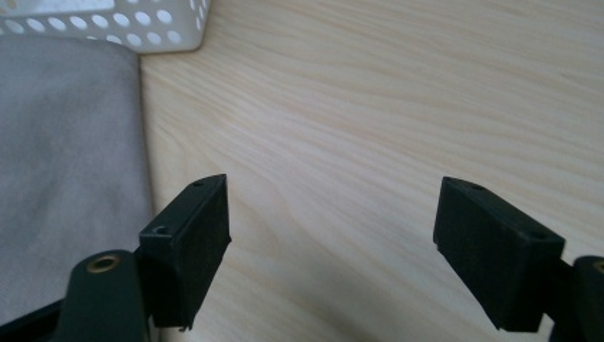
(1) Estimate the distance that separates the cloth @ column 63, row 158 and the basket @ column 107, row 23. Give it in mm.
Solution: 100
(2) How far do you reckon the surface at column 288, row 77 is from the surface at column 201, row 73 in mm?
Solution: 61
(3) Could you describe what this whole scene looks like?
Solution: Two black gripper fingers reach in from the bottom over a pale wood-grain surface. A grey piece of fabric lies along the left side, and part of a white container with holes in it shows at the top left. The rest of the surface is bare.
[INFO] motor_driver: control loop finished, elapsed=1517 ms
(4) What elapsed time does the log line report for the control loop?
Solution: The log line reports an elapsed time of 1517 ms.
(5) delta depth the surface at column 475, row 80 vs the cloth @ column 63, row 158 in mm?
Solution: 43
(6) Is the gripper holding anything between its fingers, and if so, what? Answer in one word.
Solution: Nothing
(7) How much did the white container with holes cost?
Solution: I can't tell its price from a photo.
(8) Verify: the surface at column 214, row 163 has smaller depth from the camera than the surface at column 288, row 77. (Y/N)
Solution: Y
